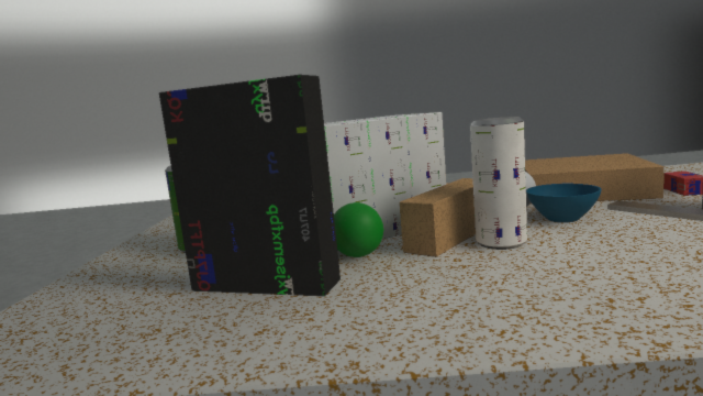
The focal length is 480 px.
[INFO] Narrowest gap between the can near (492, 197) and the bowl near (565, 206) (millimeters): 55
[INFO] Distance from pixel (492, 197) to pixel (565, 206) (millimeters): 121
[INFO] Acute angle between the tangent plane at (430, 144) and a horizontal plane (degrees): 90
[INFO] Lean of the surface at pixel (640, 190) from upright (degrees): 0
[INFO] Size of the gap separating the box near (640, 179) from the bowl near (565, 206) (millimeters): 49
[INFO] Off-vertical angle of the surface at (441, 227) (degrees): 0
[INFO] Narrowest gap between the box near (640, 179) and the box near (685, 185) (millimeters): 21
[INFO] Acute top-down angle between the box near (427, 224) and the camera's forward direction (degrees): 41
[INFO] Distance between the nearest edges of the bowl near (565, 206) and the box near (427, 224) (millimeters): 40
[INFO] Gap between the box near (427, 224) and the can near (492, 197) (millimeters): 14
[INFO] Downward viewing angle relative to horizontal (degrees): 11
